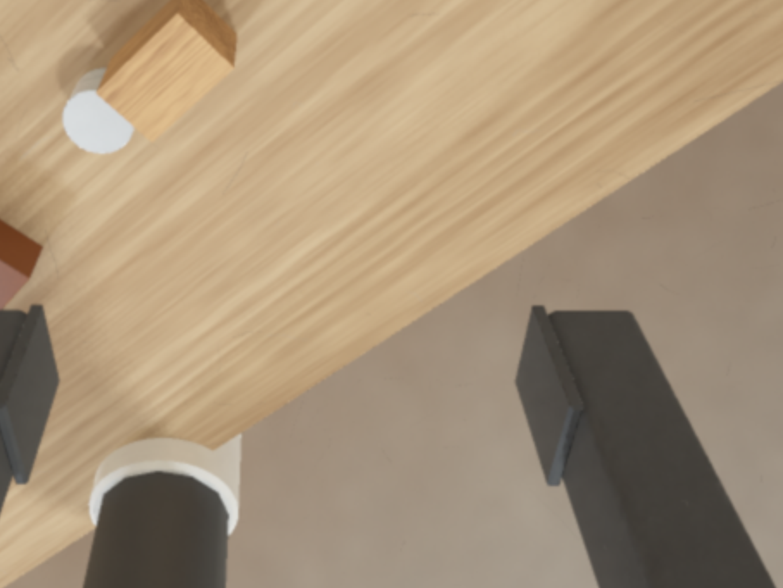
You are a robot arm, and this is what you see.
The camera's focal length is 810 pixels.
how far in front of the tool tip is the cylinder, along the approach
Reply in plain English. Projected onto the approach axis, the distance from the fingertips to the cylinder comes to 212 mm.
How far would the fingers have to move in a straight line to touch the block @ [169, 64]? Reply in plain English. Distance from the claw tips to the block @ [169, 64] is estimated at 210 mm.
Tell me which way, left or right, the TCP should go for the cylinder. Reply in plain English. To grasp the cylinder, the jaws have to slide left.
